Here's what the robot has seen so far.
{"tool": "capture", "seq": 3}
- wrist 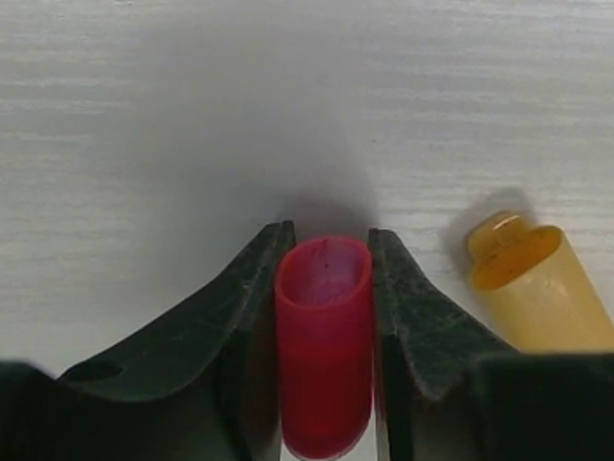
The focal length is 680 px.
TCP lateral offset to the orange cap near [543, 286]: Right 4.6 cm.
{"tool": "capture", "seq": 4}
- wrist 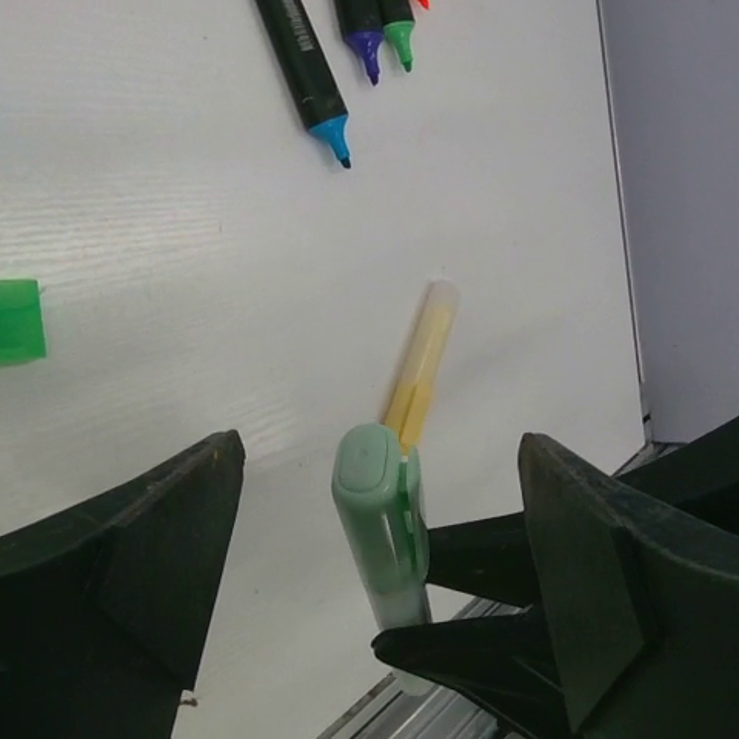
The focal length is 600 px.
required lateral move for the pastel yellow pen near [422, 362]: Right.
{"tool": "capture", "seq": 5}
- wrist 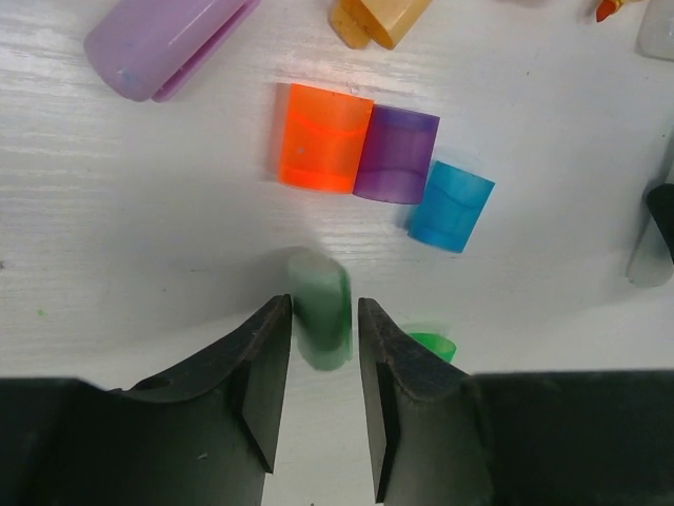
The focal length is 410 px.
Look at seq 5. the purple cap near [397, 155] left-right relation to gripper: Right.
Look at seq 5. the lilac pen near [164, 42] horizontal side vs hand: Left.
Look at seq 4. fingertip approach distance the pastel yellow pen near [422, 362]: 16.6 cm.
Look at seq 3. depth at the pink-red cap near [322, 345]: 11.3 cm.
